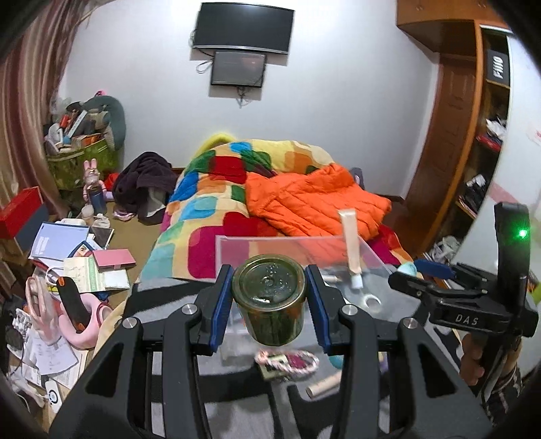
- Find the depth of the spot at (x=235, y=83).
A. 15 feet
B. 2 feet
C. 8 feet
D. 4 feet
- D
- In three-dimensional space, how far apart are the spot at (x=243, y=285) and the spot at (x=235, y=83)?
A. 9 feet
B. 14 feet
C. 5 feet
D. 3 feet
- C
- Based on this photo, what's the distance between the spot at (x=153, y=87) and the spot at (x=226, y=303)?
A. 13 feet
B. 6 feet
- B
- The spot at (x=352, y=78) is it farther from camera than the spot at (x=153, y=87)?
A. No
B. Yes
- B
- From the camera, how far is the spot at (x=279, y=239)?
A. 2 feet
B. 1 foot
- B
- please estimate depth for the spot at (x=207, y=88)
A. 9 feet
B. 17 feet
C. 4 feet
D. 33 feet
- C
